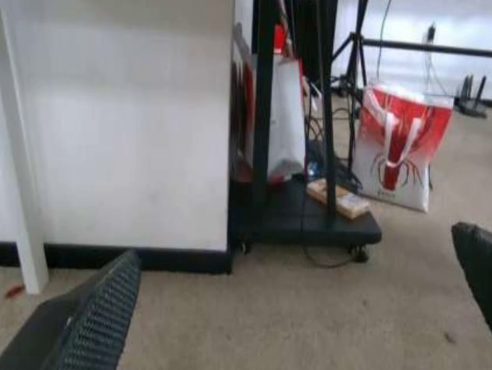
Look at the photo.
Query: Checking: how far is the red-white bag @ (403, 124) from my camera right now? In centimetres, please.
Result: 126.3cm
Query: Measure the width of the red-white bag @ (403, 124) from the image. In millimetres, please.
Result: 256mm
